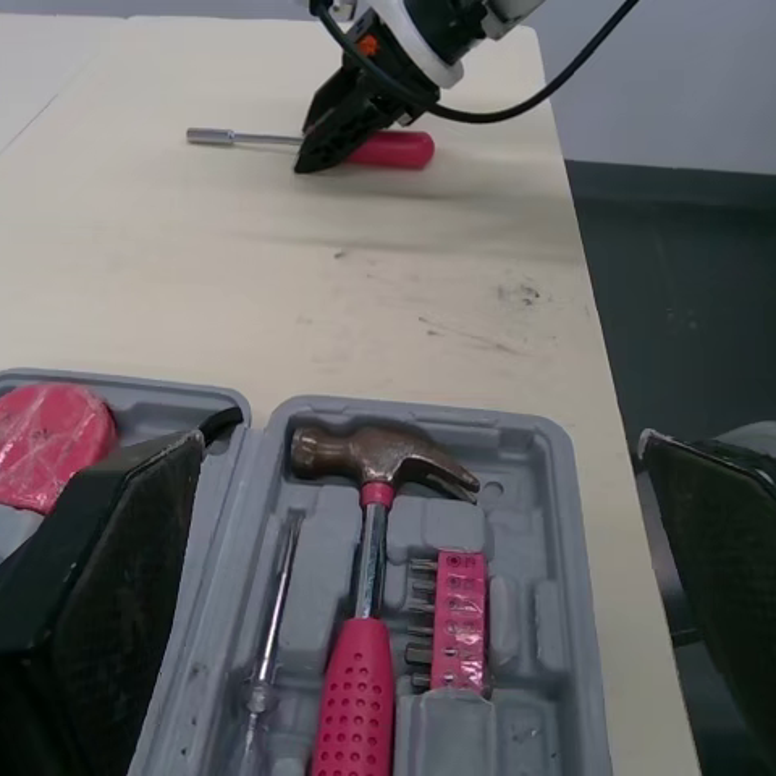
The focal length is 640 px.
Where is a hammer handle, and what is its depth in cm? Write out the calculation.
Position in the image: (358, 702)
Edge pixels: (323, 696), (394, 700)
Apparent span = sqrt((394 - 323)^2 + (700 - 696)^2) = 71 px
True span ≈ 2.1 cm
Distance from the camera = focal length * true span / apparent span = 640 * 2.1 / 71 = 18.9 cm
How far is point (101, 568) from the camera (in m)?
0.063
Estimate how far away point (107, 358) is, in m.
0.307
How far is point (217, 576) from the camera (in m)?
0.209
